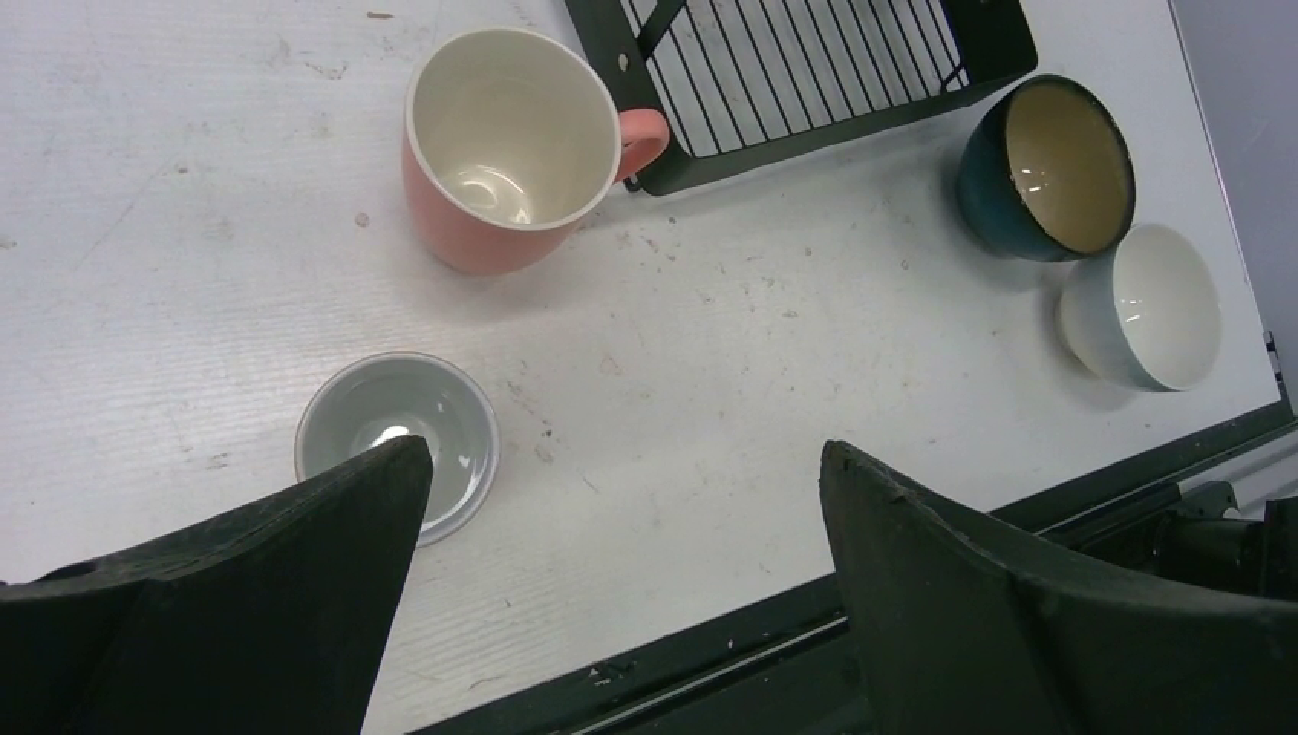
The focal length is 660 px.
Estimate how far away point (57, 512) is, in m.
0.26
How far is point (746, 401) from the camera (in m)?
0.39
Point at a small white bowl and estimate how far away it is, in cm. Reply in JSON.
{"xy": [1138, 279], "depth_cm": 48.0}
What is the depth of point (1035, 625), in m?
0.07
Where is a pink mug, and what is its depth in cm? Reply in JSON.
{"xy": [521, 144], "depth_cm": 31.4}
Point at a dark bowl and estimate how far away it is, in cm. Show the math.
Location: (1047, 176)
Endpoints: (1046, 75), (1046, 261)
Size in the image = 261 - 75 = 186 px
Physical size ≈ 12.3 cm
Depth = focal length × physical size / size in the image = 660 × 12.3 / 186 = 43.6 cm
